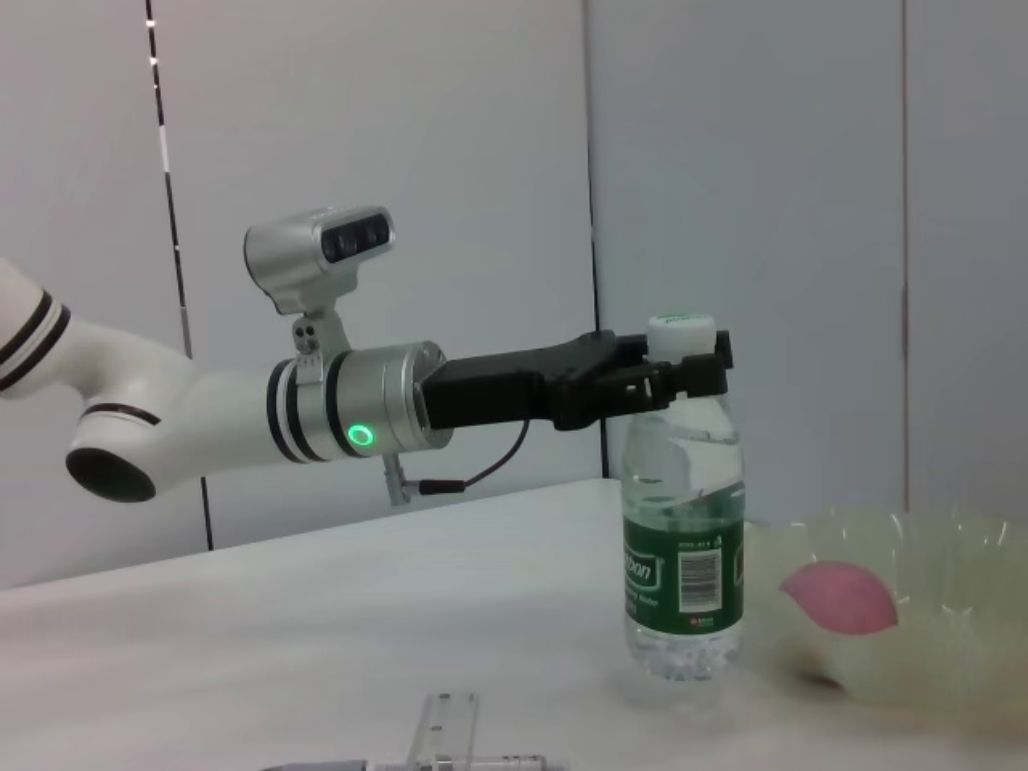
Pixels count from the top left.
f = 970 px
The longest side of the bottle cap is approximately 0.033 m.
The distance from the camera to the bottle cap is 0.470 m.
